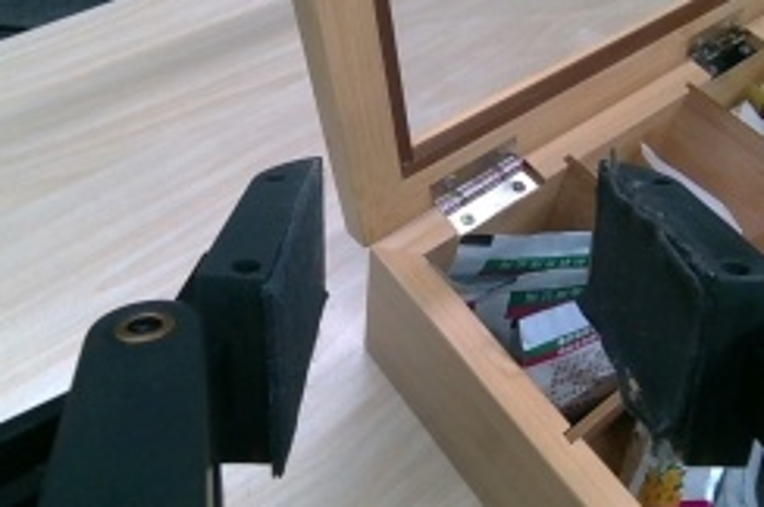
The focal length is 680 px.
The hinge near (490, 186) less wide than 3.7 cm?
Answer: yep
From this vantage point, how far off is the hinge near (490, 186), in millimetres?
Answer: 233 mm
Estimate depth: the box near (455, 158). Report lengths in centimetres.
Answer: 22.4 cm
